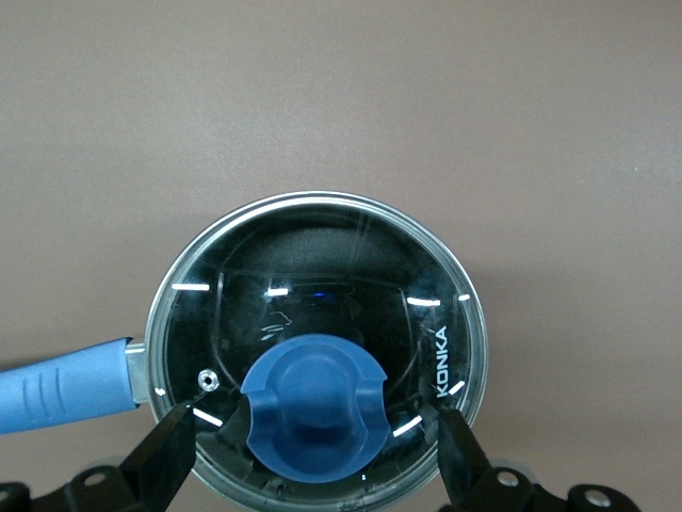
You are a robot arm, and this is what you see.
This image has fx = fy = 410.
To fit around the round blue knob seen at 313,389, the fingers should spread 5.2 cm.
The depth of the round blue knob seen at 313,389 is 16.5 cm.
